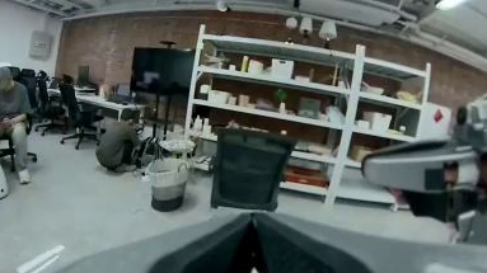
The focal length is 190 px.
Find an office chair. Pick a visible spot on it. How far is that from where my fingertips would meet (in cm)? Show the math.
Where the fingertips would meet: at (258, 206), depth ≈ 11.0 cm
Office chair: at (251, 169), depth ≈ 120.9 cm
Forward = object depth − fingertip depth = 120.9 − 11.0 = 109.9 cm
Right of the fingertips ≈ 3.0 cm
Down from the fingertips ≈ 27.8 cm
Distance = √(forward² + right² + down²) = √(109.9² + 3.0² + 27.8²) = 113.4 cm
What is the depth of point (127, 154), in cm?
224.0
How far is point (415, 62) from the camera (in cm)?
235.7
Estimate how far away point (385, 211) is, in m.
2.00
